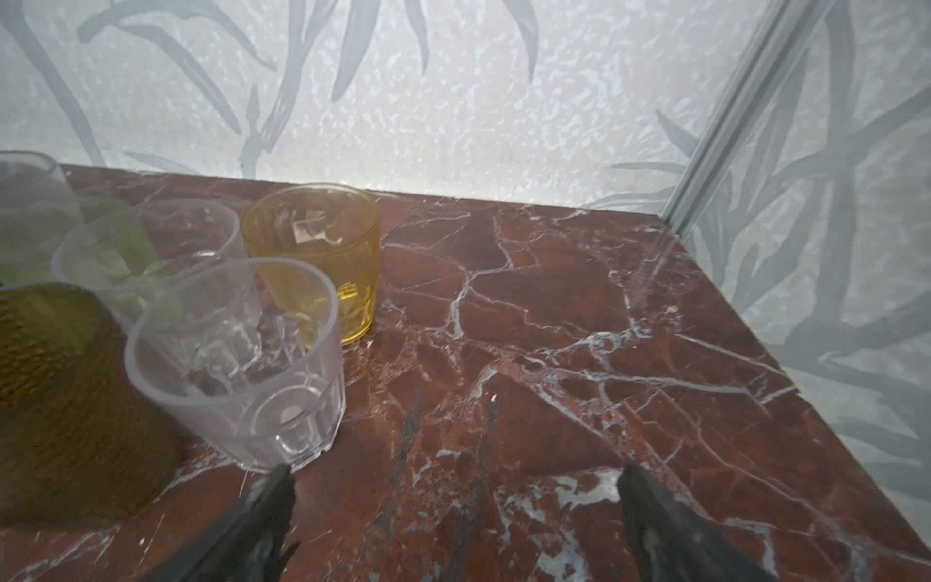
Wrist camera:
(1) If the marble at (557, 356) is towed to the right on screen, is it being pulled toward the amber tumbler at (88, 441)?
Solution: no
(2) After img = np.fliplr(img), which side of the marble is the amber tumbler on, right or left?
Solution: right
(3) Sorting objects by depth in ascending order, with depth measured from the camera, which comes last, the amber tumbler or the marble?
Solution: the marble
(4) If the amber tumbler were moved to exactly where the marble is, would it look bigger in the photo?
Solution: no
